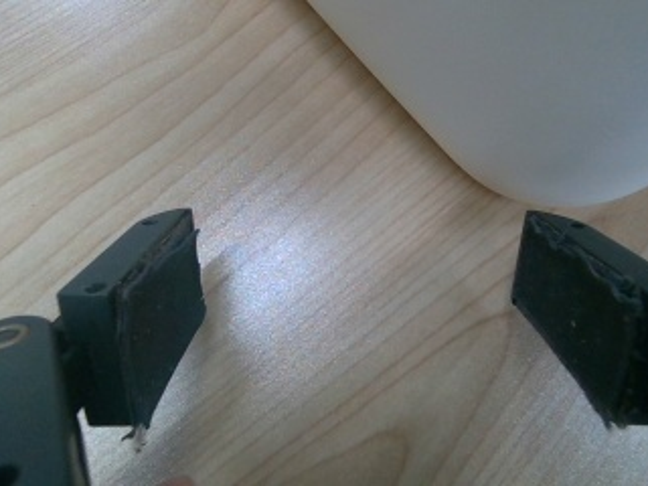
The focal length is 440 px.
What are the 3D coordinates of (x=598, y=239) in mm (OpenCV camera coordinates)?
(51, -1, 80)

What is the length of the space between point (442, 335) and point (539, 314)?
2.6 cm

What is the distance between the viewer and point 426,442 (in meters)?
0.103

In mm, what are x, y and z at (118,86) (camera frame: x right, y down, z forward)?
(-61, -47, 132)

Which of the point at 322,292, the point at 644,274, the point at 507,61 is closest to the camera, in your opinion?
the point at 644,274

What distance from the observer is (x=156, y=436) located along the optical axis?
0.101 meters

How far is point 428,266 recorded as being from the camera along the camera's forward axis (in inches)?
4.60

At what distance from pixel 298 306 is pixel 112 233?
53 millimetres

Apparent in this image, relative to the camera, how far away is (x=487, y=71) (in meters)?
0.097

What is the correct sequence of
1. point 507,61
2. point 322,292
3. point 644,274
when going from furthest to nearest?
point 322,292 → point 507,61 → point 644,274

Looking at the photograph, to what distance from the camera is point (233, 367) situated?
0.350ft

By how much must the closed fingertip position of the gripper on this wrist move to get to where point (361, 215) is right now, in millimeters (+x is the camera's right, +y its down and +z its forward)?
(4, -3, 13)

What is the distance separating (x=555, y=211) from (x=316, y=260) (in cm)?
6.7

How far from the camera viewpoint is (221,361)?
10.7 cm

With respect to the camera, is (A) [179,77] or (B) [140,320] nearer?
(B) [140,320]

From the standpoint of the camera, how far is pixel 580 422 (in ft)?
0.345

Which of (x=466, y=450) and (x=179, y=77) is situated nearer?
(x=466, y=450)

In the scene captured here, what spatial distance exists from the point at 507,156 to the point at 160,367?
0.093 m

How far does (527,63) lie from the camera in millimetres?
89

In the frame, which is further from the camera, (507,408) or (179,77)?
(179,77)

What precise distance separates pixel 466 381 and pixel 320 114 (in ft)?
0.276

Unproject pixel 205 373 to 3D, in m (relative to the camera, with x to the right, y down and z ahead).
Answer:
(-0.028, 0.031, 0.106)

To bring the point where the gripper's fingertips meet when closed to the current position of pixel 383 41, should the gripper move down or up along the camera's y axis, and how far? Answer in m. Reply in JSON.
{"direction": "up", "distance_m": 0.050}

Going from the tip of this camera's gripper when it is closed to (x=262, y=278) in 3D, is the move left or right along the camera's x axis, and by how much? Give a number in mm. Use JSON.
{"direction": "left", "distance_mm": 22}

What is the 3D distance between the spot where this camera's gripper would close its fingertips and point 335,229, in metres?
0.012

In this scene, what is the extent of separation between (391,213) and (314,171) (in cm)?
2.5

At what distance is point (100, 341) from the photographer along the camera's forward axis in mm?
66
